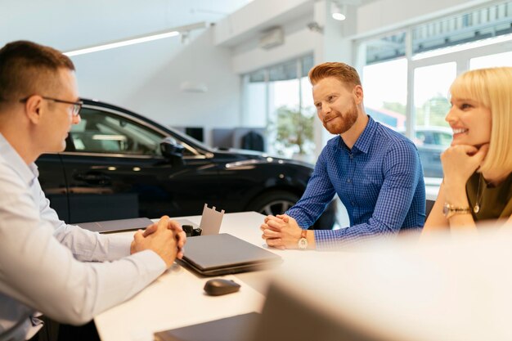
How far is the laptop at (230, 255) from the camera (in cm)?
137.0
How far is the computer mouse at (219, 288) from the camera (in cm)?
113.8
